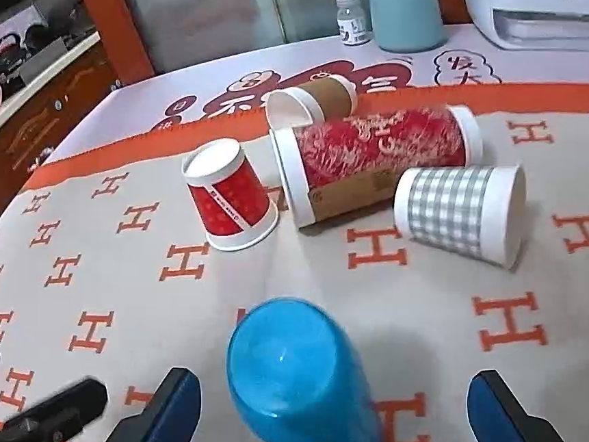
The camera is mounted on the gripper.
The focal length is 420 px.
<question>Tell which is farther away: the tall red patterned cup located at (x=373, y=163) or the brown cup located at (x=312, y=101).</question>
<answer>the brown cup</answer>
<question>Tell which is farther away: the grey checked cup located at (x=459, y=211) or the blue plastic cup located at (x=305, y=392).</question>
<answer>the grey checked cup</answer>
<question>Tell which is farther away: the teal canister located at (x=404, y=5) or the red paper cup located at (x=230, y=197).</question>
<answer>the teal canister</answer>
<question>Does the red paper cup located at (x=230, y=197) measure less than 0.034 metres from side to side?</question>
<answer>no</answer>
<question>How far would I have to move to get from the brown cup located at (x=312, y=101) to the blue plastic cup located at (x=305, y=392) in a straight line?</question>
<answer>33.9 centimetres</answer>
